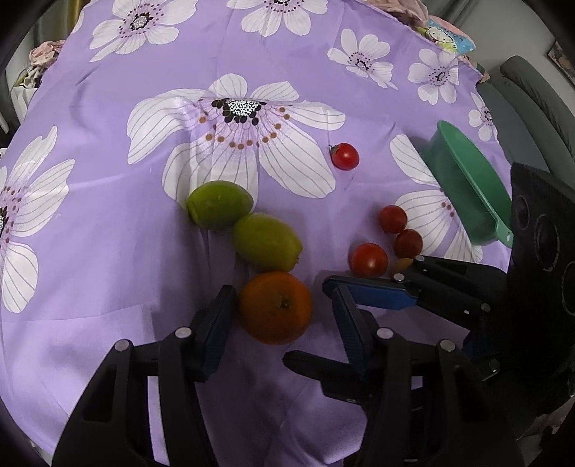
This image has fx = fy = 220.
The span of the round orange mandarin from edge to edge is 1.5 in.
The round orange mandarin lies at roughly 4.1 in from the camera.
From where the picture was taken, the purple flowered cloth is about 4.2 in away.
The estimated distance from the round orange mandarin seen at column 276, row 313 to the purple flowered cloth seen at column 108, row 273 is 4.5 in.
